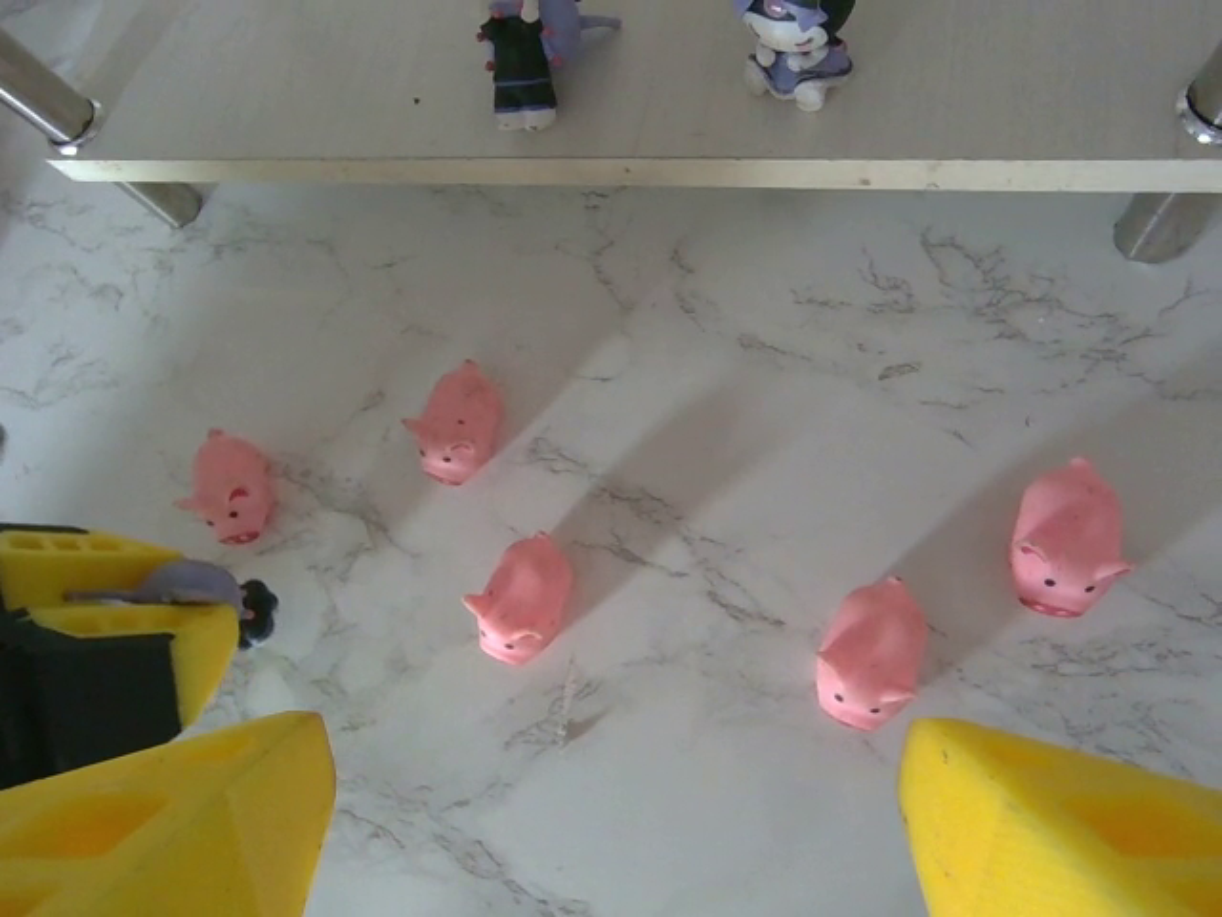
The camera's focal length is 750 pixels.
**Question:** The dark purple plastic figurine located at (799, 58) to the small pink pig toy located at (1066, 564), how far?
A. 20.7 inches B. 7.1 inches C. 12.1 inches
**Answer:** B

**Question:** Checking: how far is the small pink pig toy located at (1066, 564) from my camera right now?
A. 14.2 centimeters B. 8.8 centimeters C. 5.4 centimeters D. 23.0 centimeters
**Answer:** D

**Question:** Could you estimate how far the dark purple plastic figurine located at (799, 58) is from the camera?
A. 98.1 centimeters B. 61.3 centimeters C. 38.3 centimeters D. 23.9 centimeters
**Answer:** D

